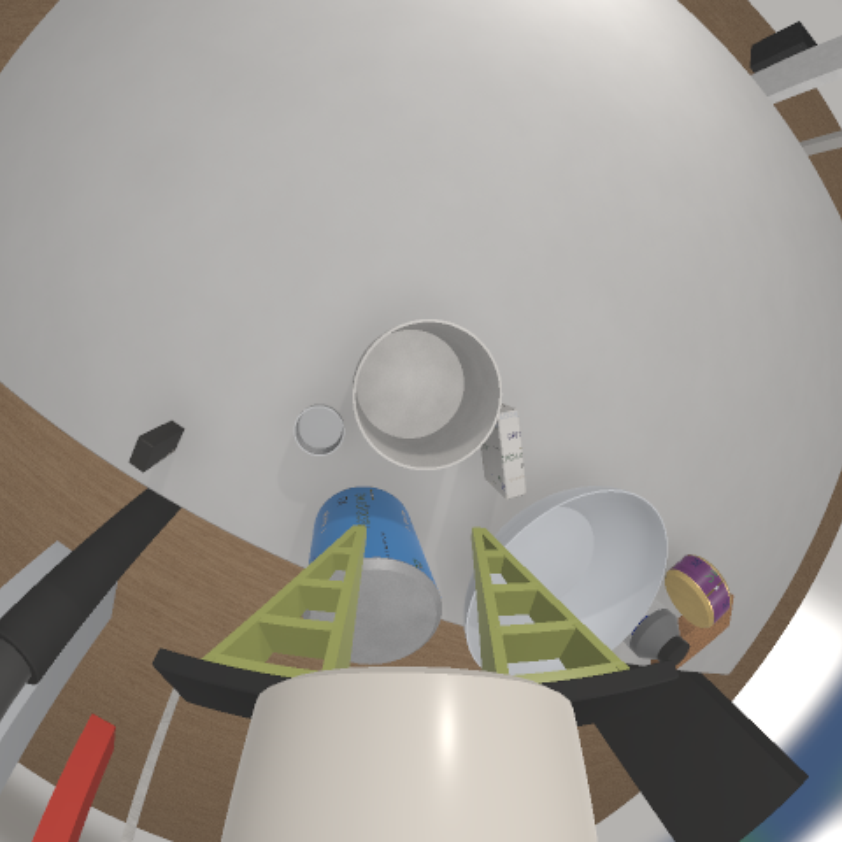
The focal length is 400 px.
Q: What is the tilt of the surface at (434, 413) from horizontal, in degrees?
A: 0
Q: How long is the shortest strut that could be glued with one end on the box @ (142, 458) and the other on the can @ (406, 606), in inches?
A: 4.6
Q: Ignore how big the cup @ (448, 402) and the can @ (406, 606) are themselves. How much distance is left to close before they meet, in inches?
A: 1.5
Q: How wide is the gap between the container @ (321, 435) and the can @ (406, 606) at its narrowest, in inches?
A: 1.2
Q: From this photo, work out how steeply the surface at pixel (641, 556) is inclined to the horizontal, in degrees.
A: 64
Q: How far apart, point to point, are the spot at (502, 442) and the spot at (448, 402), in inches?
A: 2.1
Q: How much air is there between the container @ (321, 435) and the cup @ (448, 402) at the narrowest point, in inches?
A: 0.5
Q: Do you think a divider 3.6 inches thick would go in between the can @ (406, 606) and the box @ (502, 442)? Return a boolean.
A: false
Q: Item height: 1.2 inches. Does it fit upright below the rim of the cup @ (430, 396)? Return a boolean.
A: true
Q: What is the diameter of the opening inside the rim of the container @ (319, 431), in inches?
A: 1.3
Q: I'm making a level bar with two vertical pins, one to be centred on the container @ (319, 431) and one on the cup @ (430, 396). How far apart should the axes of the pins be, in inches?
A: 2.7
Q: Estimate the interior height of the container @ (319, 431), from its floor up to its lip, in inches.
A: 0.5
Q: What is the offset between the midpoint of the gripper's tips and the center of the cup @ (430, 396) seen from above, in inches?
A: 1.7
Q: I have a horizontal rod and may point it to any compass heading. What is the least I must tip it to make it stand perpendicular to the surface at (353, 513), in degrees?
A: 0
